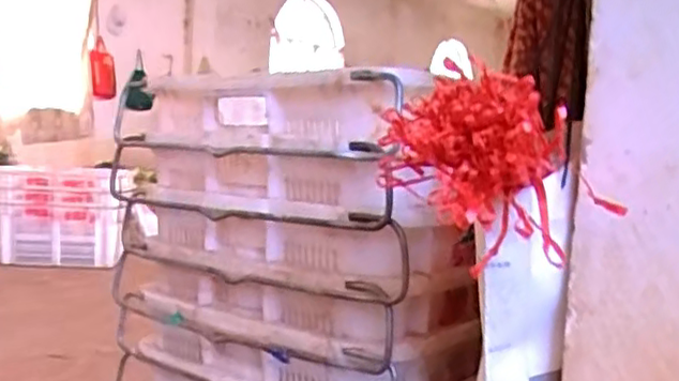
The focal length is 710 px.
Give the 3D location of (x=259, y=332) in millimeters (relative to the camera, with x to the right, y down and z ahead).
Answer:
(-100, 178, 886)

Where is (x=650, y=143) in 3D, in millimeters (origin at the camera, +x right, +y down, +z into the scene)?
(259, -39, 588)

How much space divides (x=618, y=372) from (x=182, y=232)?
0.620 metres

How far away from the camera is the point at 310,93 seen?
32.19 inches

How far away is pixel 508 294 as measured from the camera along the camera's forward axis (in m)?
0.628

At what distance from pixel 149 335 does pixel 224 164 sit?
0.299m

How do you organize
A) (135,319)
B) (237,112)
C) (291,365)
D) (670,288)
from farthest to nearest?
1. (237,112)
2. (135,319)
3. (291,365)
4. (670,288)

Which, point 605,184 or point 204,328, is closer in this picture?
point 605,184

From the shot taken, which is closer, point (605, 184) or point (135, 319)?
point (605, 184)

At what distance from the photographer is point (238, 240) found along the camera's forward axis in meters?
0.935

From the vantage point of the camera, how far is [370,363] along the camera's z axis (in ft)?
2.576

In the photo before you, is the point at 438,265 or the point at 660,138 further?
the point at 438,265

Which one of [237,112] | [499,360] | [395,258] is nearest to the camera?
[499,360]

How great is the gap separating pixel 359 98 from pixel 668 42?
13.56 inches

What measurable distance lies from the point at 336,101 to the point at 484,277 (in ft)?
0.986

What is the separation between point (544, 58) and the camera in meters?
0.871

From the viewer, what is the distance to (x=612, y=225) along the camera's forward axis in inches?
23.73

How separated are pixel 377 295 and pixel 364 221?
0.278 feet

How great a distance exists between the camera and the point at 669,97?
577 millimetres

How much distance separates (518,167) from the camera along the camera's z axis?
50.9cm

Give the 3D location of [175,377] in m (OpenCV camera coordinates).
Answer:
(-0.243, 0.276, 1.044)

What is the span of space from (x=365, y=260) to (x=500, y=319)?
0.216 meters

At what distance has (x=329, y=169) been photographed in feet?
2.707
